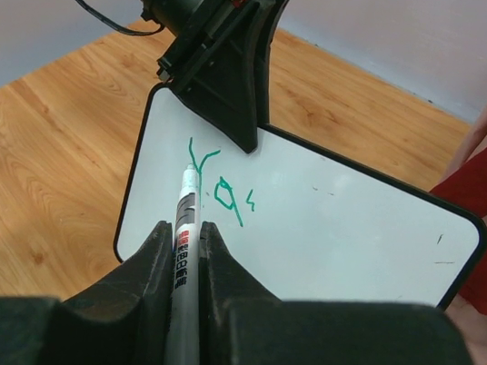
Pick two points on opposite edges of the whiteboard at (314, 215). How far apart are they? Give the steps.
Real size ≈ 30.2 cm
Edges: (130, 171), (479, 255)
Size in the image = √((479 - 130)² + (255 - 171)²) = 359 px
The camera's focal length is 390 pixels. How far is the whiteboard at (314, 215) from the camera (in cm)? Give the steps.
Distance from the camera = focal length × real size / size in the image = 390 × 30.2 / 359 = 32.8 cm
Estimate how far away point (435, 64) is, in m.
0.605
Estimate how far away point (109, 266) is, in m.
0.464
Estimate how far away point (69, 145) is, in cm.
58.6
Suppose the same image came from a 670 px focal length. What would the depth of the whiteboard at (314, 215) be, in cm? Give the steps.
Distance from the camera = focal length × real size / size in the image = 670 × 30.2 / 359 = 56.4 cm
